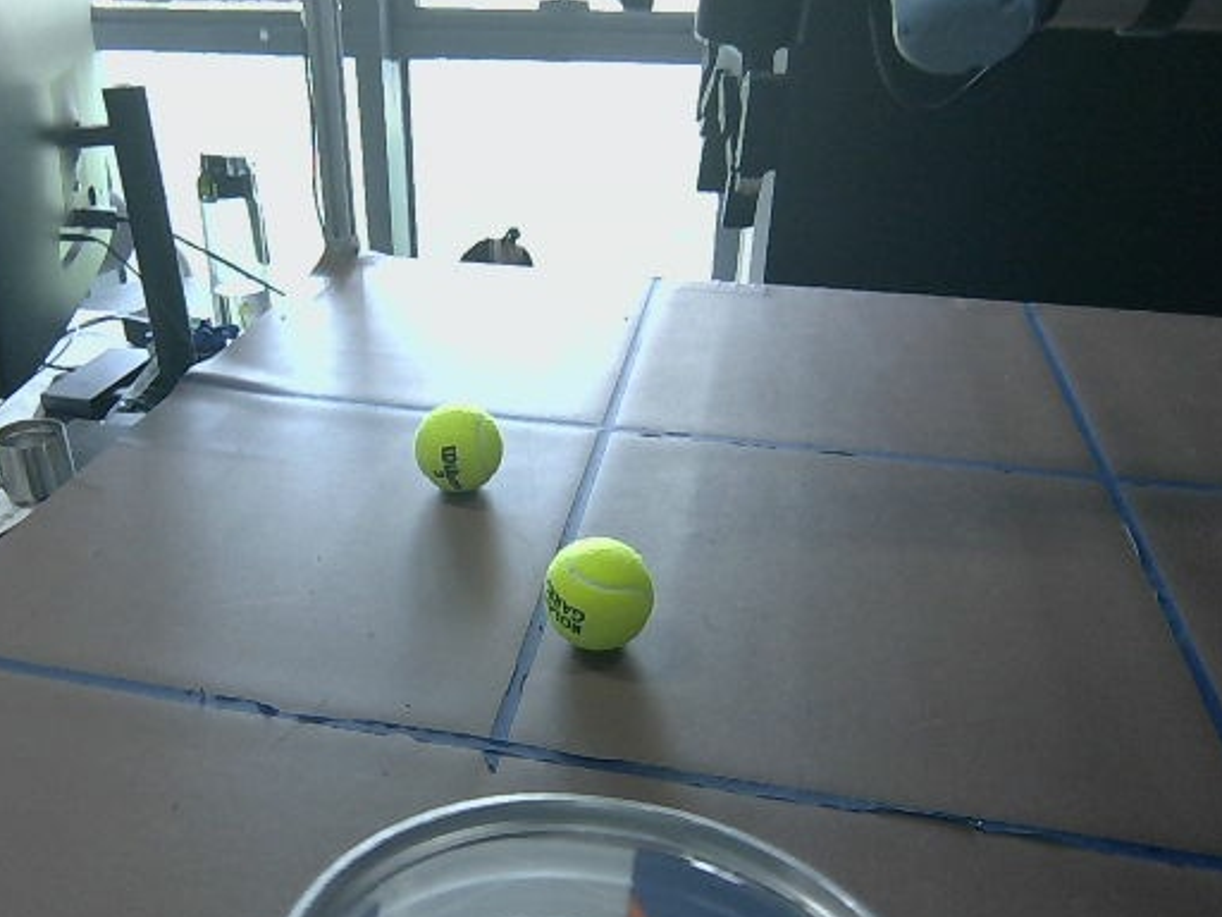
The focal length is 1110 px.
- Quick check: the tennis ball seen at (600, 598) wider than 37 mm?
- yes
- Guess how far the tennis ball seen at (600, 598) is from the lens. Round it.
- Estimated at 67 cm.
